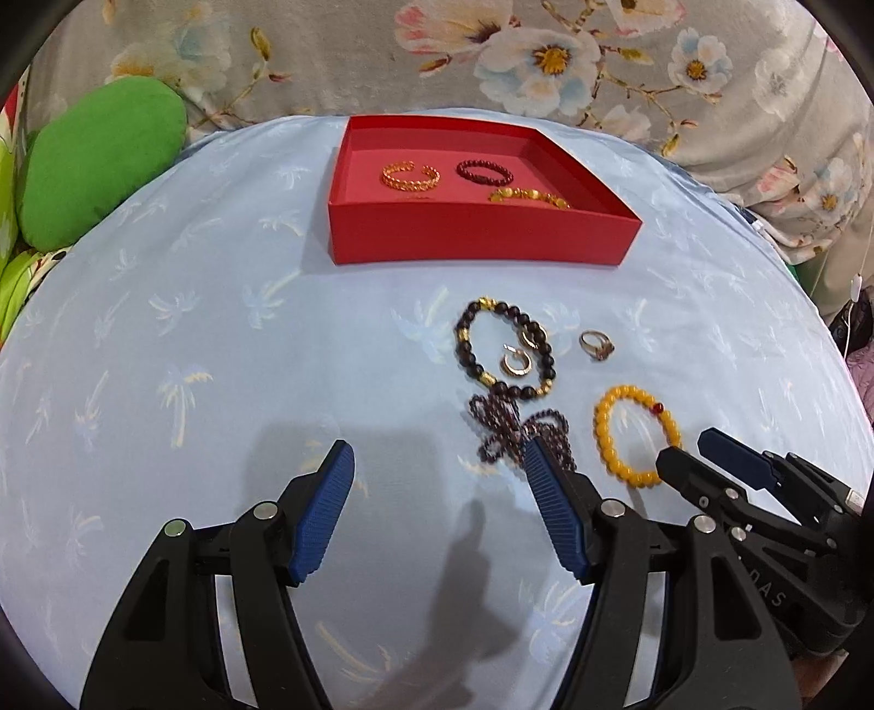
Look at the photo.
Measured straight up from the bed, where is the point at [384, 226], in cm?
3.0 cm

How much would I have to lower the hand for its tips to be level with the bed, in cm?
2.6 cm

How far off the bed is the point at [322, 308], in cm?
0.0 cm

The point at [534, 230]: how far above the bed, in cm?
3.0 cm

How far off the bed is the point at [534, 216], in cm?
4.1 cm

